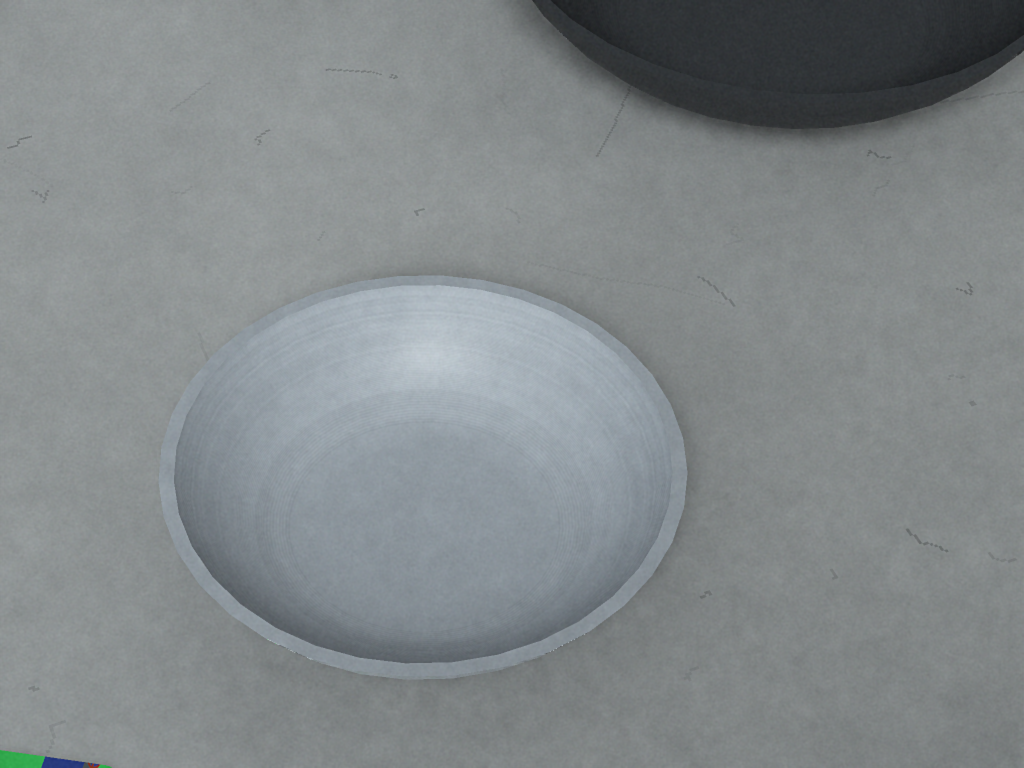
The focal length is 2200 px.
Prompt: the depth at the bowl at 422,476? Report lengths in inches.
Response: 18.2 inches

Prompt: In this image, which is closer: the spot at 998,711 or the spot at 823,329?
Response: the spot at 998,711

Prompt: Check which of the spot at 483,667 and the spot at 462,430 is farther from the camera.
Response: the spot at 462,430

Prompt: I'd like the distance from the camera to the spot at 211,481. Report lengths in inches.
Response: 17.6 inches

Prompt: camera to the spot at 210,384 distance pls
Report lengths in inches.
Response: 17.9 inches

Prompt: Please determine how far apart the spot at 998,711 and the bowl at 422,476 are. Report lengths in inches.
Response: 5.0 inches

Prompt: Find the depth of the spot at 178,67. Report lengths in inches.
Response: 22.0 inches

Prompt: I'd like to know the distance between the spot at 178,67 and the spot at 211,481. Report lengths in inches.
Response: 6.0 inches

